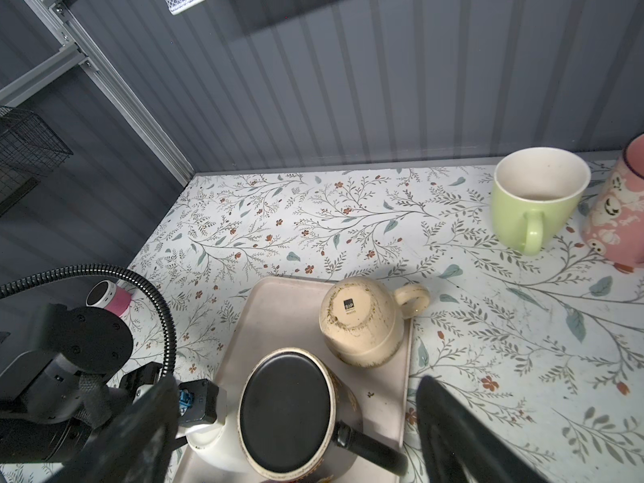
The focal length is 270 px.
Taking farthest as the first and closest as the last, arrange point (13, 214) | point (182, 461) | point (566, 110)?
point (13, 214) → point (566, 110) → point (182, 461)

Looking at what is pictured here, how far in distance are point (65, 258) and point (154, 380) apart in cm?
55.3

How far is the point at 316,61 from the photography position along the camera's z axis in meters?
0.463

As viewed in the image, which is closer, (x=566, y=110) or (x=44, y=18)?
(x=566, y=110)

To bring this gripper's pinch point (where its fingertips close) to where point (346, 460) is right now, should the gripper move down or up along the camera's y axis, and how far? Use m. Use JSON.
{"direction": "down", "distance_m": 0.149}

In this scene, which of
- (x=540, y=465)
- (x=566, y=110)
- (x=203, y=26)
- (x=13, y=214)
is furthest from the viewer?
(x=13, y=214)

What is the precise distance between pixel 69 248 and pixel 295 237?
21.90 inches

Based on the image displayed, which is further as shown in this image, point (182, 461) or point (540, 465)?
point (182, 461)

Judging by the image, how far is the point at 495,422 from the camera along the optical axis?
29.5 cm

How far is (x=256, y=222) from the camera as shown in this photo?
1.933 ft

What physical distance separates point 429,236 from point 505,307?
133mm

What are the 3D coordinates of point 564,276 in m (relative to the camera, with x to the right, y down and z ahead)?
(0.290, 0.039, 0.353)

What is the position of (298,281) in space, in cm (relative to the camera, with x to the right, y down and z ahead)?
(-4.3, 6.1, 45.1)

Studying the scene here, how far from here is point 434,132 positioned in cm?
49.8

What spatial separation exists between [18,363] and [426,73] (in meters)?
0.545

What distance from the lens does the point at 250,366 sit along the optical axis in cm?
40.2

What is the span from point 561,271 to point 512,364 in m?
0.130

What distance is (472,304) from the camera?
0.365 meters

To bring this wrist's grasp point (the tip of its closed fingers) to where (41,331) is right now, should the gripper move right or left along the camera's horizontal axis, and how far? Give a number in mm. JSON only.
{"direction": "left", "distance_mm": 185}

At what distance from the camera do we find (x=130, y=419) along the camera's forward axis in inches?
2.74

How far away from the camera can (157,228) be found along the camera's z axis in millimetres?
704

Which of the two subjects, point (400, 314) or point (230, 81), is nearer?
point (400, 314)

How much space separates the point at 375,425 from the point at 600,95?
0.492 m

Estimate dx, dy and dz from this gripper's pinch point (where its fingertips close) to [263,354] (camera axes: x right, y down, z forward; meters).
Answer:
(-0.083, 0.110, 0.310)

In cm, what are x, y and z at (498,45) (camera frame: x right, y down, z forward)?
(23.2, -24.4, 37.7)

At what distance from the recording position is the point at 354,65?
1.479 feet

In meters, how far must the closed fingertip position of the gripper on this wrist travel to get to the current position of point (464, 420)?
0.049
